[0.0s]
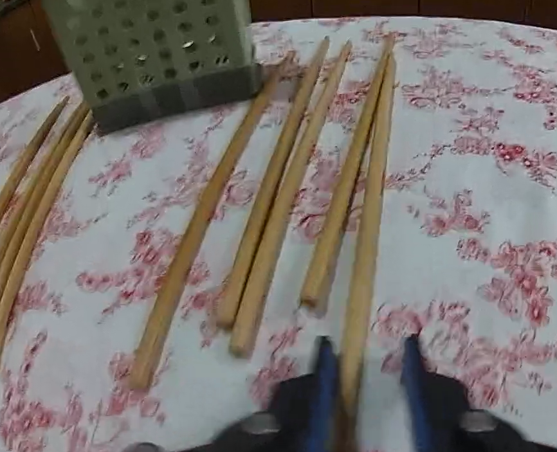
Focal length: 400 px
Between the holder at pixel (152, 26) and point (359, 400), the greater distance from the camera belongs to the holder at pixel (152, 26).
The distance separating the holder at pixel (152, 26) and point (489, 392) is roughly 26 centimetres.
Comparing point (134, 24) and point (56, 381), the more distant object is point (134, 24).
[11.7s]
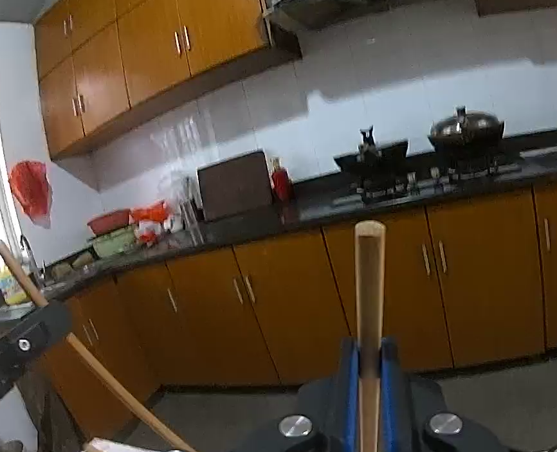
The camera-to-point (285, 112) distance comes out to 198 centimetres.
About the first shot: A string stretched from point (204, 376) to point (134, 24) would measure 21 centimetres.
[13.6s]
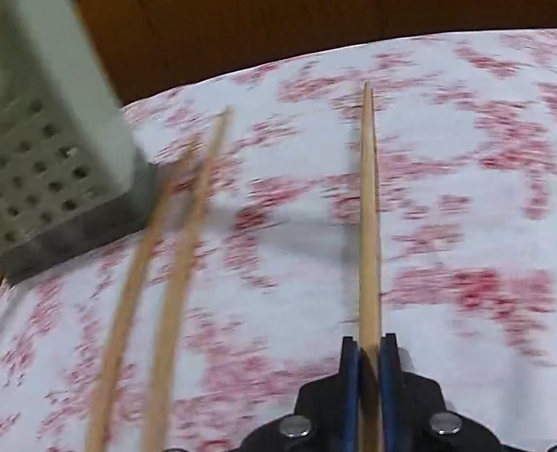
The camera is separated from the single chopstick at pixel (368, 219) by 17 centimetres.
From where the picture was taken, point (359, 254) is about 16 centimetres away.
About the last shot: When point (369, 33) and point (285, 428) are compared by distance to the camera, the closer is point (285, 428).
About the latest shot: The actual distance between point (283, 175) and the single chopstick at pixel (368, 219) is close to 6 centimetres.
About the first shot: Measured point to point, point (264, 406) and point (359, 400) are 3 centimetres apart.
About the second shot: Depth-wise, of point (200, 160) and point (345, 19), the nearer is point (345, 19).
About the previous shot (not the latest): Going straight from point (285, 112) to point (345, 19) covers 56 centimetres.
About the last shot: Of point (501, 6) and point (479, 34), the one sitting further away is point (501, 6).
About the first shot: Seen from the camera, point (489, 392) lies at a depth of 11 centimetres.
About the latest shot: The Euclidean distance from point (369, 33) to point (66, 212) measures 130 centimetres.
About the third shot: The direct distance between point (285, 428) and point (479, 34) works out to 33 centimetres.
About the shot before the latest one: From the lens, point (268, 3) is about 156 centimetres away.
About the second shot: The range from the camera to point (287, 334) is 160 centimetres.
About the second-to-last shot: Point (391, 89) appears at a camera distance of 174 centimetres.
